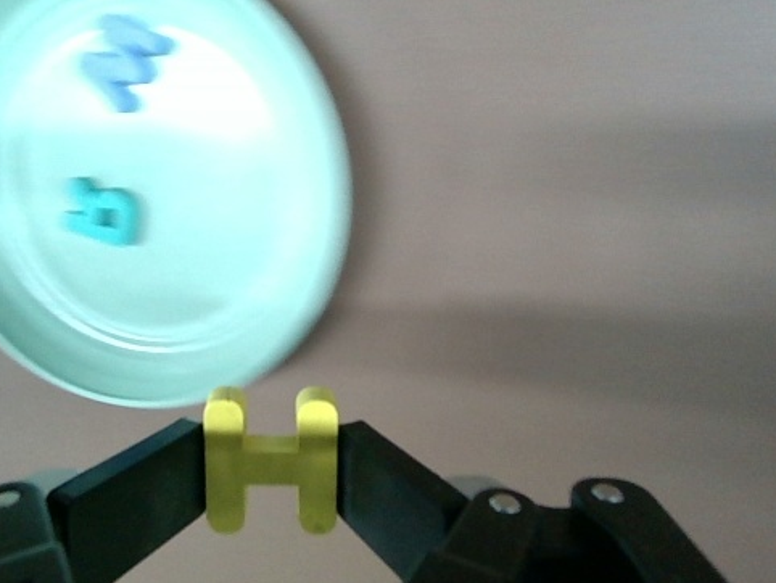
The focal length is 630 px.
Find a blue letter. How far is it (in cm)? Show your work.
Position in the image: (123, 62)
Endpoints: (103, 90), (142, 24)
Span in the image = √((142 - 103)² + (90 - 24)²) = 77 px
True span ≈ 3.4 cm
Depth = focal length × true span / span in the image = 630 × 3.4 / 77 = 27.8 cm
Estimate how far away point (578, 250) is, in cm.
24.7
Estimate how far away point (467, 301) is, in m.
0.26
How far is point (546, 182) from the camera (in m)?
0.24
